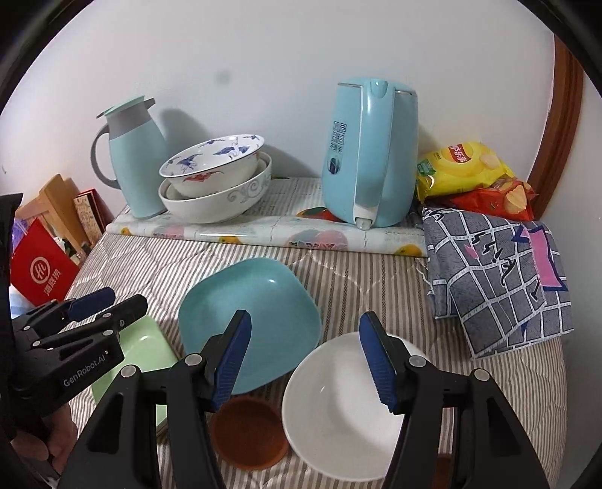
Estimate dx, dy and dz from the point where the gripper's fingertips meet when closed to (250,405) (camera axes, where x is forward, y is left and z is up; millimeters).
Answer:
(37, 49, -92)

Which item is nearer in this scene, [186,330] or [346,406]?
[346,406]

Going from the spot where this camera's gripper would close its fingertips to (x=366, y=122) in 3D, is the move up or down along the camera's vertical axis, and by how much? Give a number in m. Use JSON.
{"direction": "up", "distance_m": 0.163}

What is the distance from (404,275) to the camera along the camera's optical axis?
0.911 ft

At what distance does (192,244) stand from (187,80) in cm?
32.4

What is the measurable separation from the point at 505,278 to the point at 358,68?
380 millimetres

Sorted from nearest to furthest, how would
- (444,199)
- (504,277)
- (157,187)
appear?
(504,277) < (444,199) < (157,187)

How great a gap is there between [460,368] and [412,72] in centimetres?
43.5

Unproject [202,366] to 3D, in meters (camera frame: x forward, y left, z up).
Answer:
(0.069, 0.036, -0.039)

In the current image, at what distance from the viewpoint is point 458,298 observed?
0.201m

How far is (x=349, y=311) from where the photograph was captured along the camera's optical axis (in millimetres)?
252

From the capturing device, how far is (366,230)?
0.961 feet

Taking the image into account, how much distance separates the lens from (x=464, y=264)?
0.204m

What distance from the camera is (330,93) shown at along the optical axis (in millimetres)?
320

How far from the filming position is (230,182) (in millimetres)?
304

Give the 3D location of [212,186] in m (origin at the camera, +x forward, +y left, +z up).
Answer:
(0.292, 0.129, 0.096)

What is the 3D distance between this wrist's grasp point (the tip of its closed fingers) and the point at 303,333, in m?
0.107

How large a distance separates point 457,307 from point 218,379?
0.232 metres

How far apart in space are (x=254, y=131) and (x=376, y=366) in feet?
1.419

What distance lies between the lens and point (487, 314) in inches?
6.71

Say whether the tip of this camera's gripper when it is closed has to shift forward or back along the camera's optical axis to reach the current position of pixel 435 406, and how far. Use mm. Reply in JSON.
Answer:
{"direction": "back", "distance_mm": 79}

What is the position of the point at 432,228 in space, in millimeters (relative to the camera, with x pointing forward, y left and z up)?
(243, -149, 33)

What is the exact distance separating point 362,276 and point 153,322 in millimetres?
255

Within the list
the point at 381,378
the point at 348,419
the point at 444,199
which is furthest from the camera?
the point at 444,199

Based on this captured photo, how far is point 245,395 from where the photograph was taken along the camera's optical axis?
0.175 meters

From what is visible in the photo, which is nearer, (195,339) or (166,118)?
(195,339)

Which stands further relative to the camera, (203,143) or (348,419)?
(203,143)
